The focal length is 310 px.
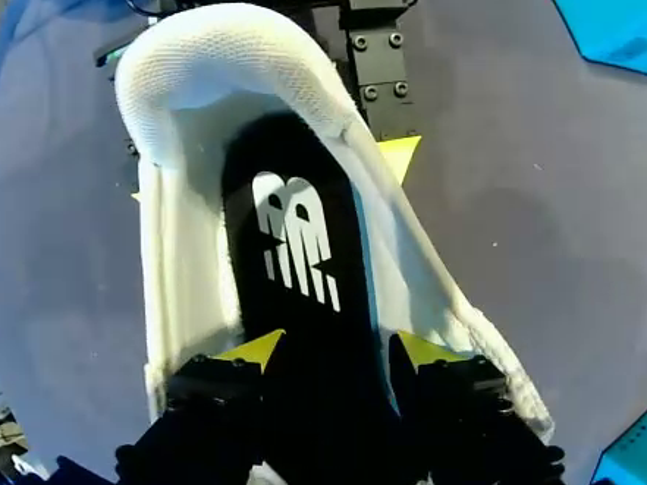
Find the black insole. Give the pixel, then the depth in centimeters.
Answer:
(300, 242), 12.4 centimeters

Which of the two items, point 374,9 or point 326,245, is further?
point 326,245

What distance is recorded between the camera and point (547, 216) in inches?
6.33

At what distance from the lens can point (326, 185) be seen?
120 millimetres

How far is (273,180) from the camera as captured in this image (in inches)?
4.74

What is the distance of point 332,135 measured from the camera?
7.6 cm

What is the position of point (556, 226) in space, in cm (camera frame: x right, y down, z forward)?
(15.3, -0.8, 16.1)

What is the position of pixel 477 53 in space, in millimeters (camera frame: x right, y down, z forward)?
(100, -123, 156)

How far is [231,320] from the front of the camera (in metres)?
0.12

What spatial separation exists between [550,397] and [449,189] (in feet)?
0.60

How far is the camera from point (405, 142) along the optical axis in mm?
109

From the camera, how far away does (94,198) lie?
159mm

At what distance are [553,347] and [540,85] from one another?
0.617 feet

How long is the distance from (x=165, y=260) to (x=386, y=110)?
0.09m

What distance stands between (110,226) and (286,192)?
0.12 meters

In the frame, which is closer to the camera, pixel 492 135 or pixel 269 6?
pixel 269 6

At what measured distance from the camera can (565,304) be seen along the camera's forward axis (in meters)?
0.16
